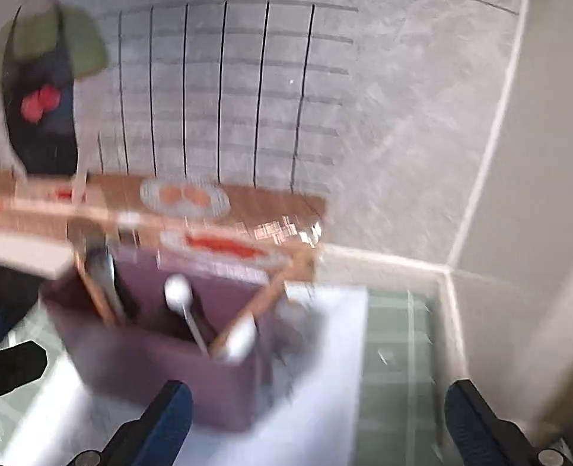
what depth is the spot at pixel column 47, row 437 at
240 mm
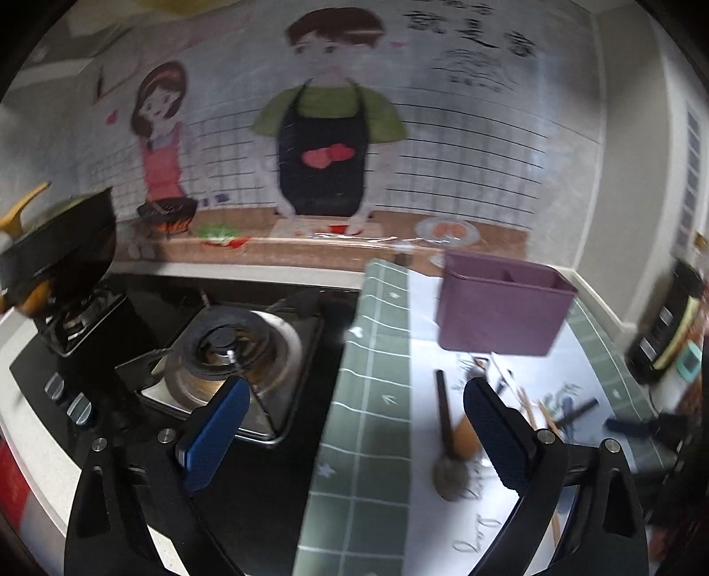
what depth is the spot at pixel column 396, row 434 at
238 mm
